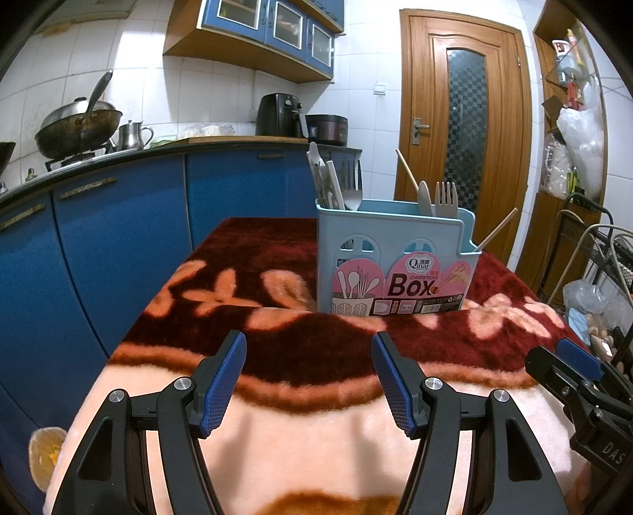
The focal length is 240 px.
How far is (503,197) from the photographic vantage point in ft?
3.597

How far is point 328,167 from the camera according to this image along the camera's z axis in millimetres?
230

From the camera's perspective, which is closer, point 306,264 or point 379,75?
point 306,264

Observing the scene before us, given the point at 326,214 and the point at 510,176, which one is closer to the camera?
the point at 326,214

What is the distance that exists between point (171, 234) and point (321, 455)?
657 millimetres

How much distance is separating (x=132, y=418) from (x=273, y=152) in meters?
0.941

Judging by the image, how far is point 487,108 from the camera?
36.51 inches

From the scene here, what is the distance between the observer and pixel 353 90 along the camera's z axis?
130.5cm

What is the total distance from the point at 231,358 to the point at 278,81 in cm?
180.2

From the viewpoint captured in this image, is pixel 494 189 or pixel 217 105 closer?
pixel 217 105

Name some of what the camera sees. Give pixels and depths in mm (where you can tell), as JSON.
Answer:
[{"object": "pale fork", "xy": [446, 198], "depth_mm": 220}, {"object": "chopstick", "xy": [498, 228]}, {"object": "steel fork", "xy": [354, 198], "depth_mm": 254}, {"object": "wok", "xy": [79, 127]}, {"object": "light blue utensil box", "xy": [392, 264], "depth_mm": 224}, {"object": "wooden door", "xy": [463, 131], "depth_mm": 1084}]

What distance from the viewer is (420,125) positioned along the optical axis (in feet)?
3.961

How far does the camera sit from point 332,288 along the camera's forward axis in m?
0.240

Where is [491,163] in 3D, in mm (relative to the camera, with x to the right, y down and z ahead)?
(1084, -647, 1063)

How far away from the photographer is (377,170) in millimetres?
1481

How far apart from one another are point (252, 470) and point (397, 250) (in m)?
0.211

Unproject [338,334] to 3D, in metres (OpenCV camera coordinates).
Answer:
(0.025, 0.057, 0.217)

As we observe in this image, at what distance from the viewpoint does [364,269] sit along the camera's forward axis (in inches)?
8.88
